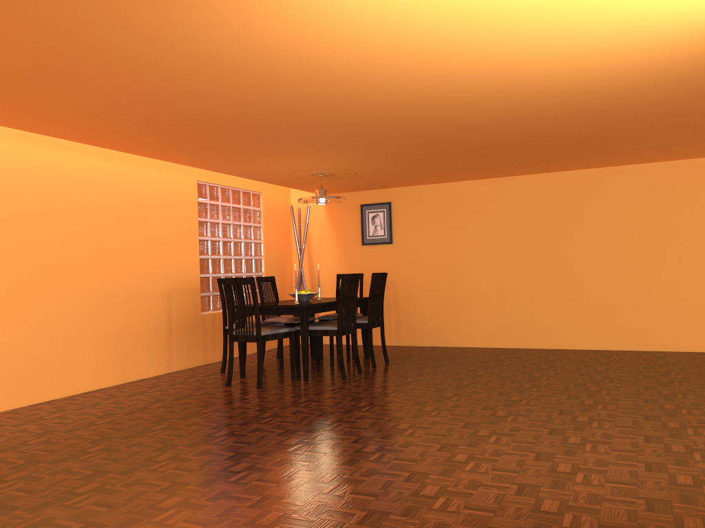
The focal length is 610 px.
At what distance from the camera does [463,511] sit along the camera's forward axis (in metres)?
2.03

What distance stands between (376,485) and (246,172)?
3.57 meters

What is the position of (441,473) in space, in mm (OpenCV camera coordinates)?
(352, 828, 2412)

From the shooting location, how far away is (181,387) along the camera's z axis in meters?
4.52

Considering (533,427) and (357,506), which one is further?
(533,427)

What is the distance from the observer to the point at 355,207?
6823mm

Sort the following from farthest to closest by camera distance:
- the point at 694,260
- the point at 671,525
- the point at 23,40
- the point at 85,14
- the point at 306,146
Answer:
the point at 694,260 → the point at 306,146 → the point at 23,40 → the point at 85,14 → the point at 671,525

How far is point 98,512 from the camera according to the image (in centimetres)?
212

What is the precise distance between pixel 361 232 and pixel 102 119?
3694 millimetres

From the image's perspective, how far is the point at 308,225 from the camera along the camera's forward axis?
6742 mm

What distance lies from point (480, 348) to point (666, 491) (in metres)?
4.03

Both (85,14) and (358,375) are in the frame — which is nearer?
(85,14)

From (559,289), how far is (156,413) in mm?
3934

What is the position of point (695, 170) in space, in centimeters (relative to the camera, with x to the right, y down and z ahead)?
(303, -83, 541)

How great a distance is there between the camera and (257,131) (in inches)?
151

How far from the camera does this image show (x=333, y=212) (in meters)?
6.94

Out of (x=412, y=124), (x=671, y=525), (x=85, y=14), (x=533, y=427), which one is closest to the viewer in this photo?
(x=671, y=525)

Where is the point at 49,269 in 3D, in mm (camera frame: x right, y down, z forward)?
(-2094, 36, 4225)

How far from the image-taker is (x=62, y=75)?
267 cm

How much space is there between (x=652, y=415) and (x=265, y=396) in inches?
91.6

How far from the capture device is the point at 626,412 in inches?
129

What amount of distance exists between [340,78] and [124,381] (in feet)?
10.4

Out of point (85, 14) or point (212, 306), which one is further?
point (212, 306)
